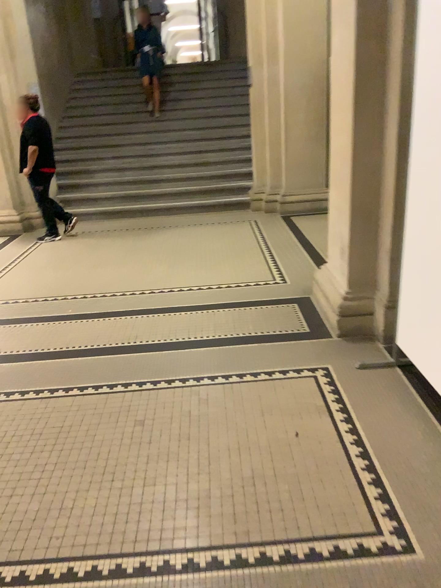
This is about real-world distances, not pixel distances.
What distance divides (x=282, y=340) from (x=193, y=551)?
1.59 m

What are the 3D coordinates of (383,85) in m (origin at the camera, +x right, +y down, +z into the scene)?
(0.87, -1.08, 2.61)

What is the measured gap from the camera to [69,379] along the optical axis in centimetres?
272

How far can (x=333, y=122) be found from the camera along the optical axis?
9.40ft

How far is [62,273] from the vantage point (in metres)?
4.47

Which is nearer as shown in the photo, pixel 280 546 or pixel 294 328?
pixel 280 546

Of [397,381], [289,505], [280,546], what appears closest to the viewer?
[280,546]

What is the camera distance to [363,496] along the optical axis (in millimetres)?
1813

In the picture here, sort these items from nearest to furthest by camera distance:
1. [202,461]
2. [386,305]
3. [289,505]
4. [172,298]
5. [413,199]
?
[289,505], [202,461], [413,199], [386,305], [172,298]

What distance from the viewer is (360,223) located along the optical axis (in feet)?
9.78

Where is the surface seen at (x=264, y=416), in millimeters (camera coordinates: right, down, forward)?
(212, 610, 2334)

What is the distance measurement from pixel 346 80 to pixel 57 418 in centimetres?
235

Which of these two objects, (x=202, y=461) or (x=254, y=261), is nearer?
(x=202, y=461)

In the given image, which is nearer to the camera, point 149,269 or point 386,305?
point 386,305

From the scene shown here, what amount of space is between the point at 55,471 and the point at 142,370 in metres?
0.83

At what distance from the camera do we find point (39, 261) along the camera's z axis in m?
4.85

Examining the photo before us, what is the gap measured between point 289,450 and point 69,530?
3.01 ft

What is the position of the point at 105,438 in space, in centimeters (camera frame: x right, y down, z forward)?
(-52, 69, 224)

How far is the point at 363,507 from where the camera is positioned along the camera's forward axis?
1763 mm

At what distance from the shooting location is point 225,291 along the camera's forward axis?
3.87m

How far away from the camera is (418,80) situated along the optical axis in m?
2.07

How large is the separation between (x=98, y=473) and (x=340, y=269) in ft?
6.39

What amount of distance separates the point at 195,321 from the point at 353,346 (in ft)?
3.54
